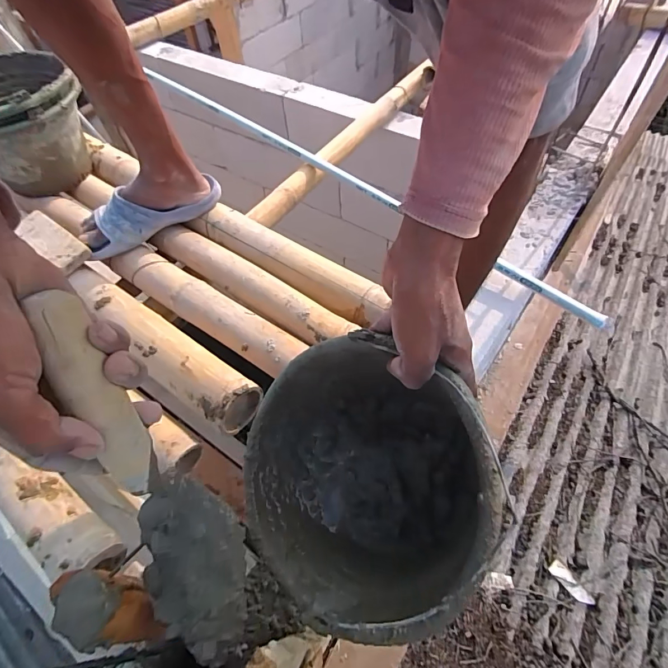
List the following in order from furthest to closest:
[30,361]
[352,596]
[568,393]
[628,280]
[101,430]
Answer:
[628,280] > [568,393] > [352,596] > [101,430] > [30,361]

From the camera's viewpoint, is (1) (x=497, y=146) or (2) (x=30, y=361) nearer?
(2) (x=30, y=361)

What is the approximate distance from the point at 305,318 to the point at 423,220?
358 mm

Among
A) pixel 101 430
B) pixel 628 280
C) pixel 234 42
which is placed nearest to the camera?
pixel 101 430

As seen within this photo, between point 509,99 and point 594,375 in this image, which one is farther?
point 594,375

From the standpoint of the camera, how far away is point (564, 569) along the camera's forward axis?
1.111m

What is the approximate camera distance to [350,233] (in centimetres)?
146.0

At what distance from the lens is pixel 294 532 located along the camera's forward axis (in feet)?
1.349

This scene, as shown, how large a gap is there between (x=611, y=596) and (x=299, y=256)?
1239 millimetres

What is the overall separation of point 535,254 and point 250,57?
2.200 m

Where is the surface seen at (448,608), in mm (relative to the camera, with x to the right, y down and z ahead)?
(80, 191, 275)

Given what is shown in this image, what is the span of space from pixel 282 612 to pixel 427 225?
0.494m

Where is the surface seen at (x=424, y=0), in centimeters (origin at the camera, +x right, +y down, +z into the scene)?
(6.9, -25.4, 30.0)

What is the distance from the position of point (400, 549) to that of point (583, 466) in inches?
47.28

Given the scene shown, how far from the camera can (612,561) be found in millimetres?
1127

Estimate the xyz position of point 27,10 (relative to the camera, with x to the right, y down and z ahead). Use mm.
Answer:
(-323, -341, 416)

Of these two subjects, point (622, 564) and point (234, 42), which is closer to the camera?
point (622, 564)

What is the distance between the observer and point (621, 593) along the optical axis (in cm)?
107.2

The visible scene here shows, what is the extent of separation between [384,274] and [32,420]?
23.6cm

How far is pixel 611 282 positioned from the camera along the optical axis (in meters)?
1.920

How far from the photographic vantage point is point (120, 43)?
1.561ft

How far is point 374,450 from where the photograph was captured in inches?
17.85

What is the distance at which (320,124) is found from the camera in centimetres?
120.2
